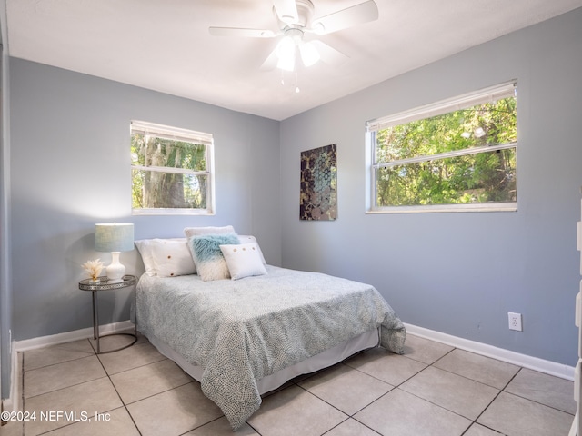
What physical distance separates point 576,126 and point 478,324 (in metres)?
1.54

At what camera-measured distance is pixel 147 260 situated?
2957 millimetres

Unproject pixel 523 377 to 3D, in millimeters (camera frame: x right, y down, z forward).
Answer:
(1542, 1059, 2104)

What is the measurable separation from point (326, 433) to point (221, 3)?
249 centimetres

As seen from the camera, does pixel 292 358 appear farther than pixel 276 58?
No

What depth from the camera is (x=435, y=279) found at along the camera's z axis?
2748mm

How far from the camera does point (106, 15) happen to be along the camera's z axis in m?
2.07

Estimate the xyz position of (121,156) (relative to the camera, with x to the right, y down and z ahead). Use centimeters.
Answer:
(-165, -60, 308)

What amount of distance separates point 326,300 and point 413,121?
1.91 metres

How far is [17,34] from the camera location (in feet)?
7.45

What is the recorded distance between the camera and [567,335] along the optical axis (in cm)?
209

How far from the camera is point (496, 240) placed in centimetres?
240

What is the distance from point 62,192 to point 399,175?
309cm

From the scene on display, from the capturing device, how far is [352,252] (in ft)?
11.1

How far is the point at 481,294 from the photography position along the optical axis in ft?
8.13

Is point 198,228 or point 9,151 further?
point 198,228

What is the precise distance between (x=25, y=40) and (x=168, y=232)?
1.91 metres

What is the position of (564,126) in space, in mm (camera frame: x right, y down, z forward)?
(1806, -604, 2096)

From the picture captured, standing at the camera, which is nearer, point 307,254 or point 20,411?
point 20,411

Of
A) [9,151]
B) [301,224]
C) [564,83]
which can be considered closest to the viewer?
[564,83]

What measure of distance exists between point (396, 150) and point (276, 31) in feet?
5.21

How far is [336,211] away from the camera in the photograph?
3.54 meters

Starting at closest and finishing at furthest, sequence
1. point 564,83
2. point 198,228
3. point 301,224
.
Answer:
point 564,83, point 198,228, point 301,224
